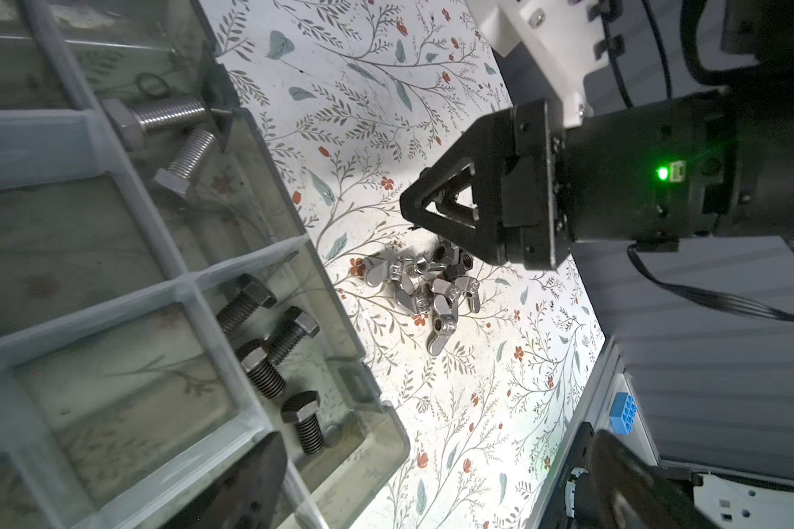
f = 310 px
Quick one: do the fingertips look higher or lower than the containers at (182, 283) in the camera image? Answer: lower
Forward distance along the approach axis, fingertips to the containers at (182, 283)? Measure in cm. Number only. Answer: 6.1
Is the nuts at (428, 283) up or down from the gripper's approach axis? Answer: down
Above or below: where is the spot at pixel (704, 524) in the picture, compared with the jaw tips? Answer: below
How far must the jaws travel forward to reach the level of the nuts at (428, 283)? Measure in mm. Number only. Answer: 209
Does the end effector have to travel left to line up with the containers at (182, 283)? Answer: yes
